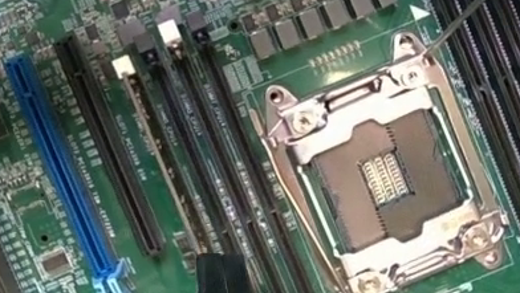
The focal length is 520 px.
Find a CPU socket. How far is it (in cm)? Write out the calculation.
Pixel: (377, 161)
Endpoints: (346, 83), (423, 276)
Span in the image = sqrt((423 - 346)^2 + (276 - 83)^2) = 208 px
True span ≈ 8.4 cm
Depth = focal length * true span / span in the image = 520 * 8.4 / 208 = 21.0 cm
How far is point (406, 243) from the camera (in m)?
0.207
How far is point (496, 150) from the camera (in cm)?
20.5
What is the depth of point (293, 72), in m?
0.208
